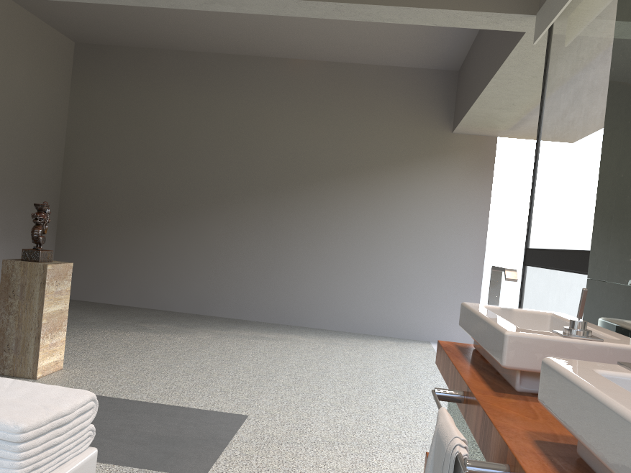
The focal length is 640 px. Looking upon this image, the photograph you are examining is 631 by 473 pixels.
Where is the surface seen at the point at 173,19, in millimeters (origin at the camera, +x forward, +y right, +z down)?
(6261, -1397, -2126)

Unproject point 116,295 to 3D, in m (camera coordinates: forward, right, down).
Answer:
(7.38, -2.31, 0.69)

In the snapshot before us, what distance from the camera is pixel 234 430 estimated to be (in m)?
3.24

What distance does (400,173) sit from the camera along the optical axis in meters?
7.10

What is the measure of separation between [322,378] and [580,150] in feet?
7.91

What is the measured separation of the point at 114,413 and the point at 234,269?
157 inches

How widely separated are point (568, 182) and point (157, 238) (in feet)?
15.1

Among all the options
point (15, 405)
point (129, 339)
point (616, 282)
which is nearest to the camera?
point (15, 405)

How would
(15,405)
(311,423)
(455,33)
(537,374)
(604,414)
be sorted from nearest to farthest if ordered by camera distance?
(604,414)
(15,405)
(537,374)
(311,423)
(455,33)

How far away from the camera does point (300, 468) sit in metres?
2.81

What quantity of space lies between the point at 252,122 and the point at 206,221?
124 centimetres

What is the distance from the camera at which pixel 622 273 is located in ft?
5.99

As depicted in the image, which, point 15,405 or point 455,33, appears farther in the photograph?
point 455,33

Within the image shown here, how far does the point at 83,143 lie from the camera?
7.43m

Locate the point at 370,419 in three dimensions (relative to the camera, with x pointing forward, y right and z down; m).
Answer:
(3.71, 0.32, 1.07)

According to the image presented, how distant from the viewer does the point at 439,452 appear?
1.26m

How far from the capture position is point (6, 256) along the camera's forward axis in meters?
6.46

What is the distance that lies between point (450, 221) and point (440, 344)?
5026 mm

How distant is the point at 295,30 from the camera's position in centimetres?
622

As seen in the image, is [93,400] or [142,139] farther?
[142,139]

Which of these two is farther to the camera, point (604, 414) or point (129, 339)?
point (129, 339)

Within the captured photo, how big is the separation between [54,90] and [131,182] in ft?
4.27

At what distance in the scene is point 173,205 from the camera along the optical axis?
289 inches
